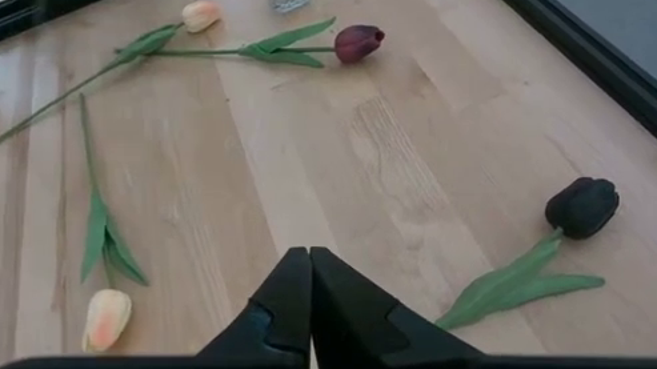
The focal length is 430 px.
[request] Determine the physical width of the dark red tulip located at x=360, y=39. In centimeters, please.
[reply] 4.4
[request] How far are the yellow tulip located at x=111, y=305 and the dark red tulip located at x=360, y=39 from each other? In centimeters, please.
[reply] 32.5
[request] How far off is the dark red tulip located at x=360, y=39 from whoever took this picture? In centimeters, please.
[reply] 41.4
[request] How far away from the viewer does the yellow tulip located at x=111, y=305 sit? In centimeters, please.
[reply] 32.7
